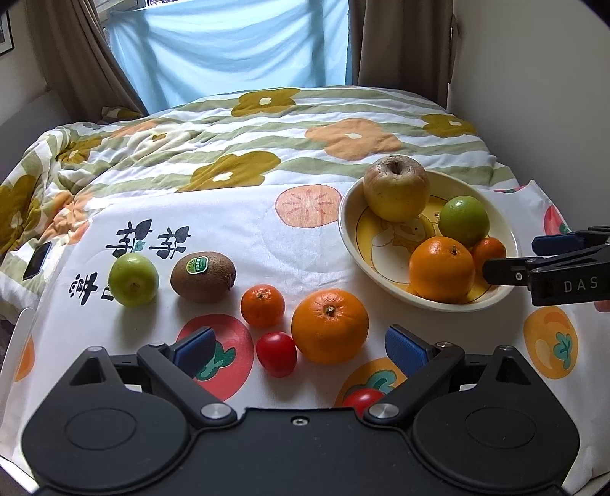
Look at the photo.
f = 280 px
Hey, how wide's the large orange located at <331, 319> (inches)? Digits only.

2.2

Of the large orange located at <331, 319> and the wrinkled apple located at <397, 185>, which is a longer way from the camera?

wrinkled apple

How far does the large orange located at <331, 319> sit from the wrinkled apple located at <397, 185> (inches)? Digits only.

5.8

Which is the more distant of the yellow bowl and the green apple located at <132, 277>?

yellow bowl

